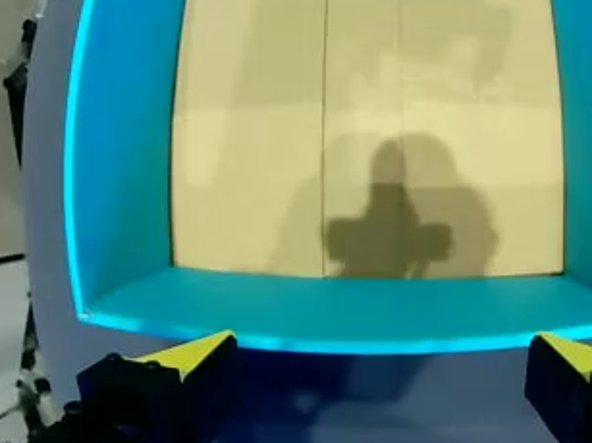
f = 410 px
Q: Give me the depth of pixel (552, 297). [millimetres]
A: 244 mm.
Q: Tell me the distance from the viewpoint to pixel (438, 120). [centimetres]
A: 31.5 cm.
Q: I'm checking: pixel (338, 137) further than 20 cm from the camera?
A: Yes.
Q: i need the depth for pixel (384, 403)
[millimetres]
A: 353 mm.
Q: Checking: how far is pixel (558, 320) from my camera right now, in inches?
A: 7.9 in.
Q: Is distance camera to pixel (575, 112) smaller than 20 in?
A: Yes.
